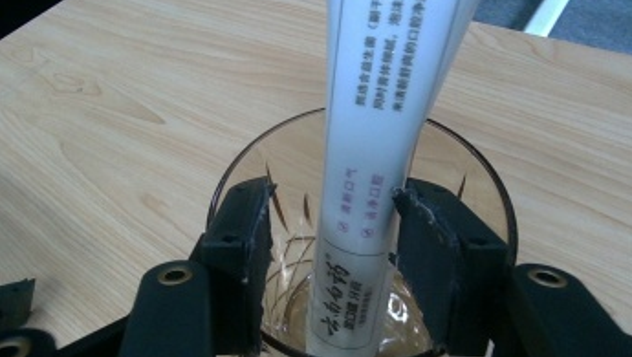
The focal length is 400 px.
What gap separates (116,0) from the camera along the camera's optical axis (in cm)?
39.1

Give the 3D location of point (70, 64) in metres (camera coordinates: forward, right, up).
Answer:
(0.331, -0.209, 0.097)

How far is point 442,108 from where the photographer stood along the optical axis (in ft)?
0.86

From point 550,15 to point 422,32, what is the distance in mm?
1426

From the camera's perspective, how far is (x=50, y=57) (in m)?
0.34

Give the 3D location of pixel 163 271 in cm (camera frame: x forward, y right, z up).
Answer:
(6.9, -2.7, -1.7)

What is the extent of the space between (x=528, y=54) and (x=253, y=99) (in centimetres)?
19.5

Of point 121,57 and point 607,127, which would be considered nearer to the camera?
point 607,127

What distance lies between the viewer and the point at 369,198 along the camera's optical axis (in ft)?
0.31

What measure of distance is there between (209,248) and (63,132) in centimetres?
26.9

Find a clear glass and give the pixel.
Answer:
(468, 171)

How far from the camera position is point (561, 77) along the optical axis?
270mm

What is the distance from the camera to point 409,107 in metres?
0.08

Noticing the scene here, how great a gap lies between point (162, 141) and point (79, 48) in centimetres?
15.9

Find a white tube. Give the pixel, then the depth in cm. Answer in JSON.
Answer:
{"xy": [389, 75], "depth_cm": 8.0}

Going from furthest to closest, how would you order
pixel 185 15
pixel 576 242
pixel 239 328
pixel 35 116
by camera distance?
pixel 185 15 > pixel 35 116 > pixel 576 242 > pixel 239 328

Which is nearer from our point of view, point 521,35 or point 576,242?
point 576,242

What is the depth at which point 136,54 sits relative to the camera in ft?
1.09

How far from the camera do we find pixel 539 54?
28.7cm
